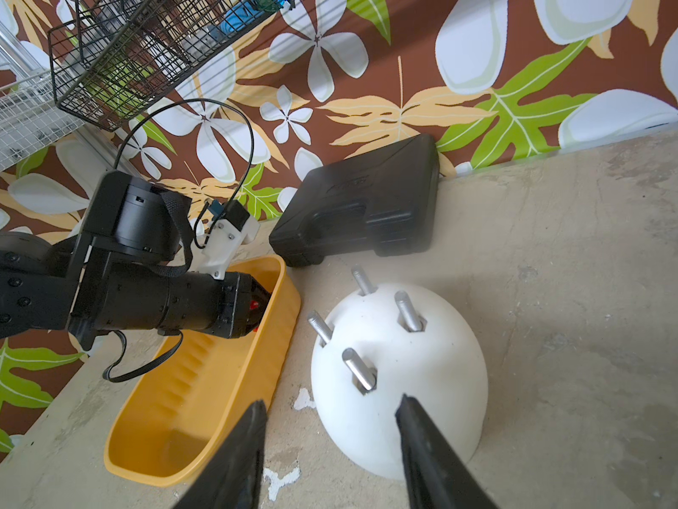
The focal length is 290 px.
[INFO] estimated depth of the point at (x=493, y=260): 306 millimetres.
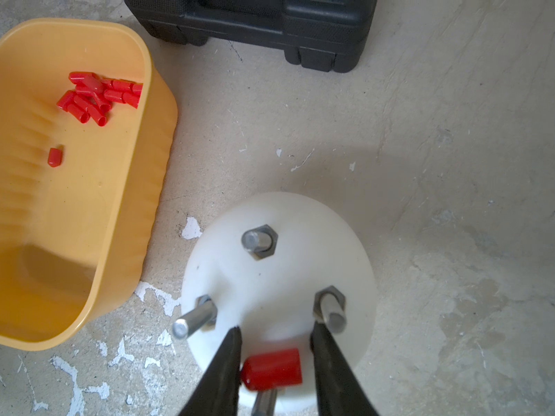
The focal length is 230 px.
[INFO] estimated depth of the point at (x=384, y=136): 222 millimetres.
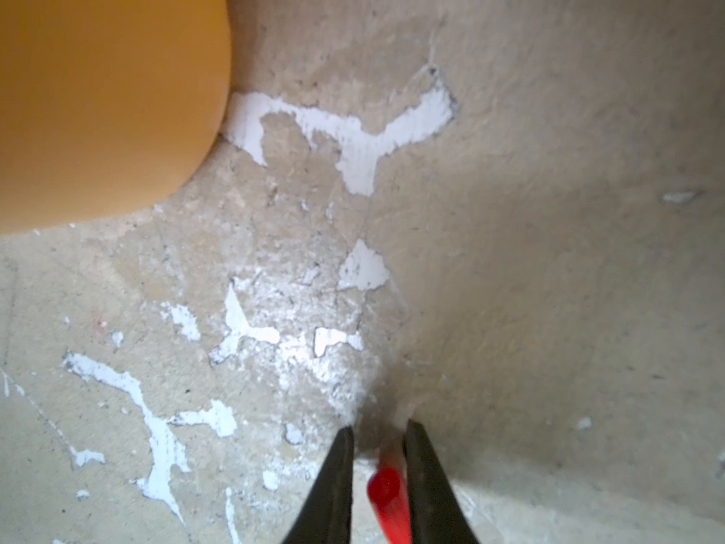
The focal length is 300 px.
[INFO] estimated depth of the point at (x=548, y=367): 83 millimetres.
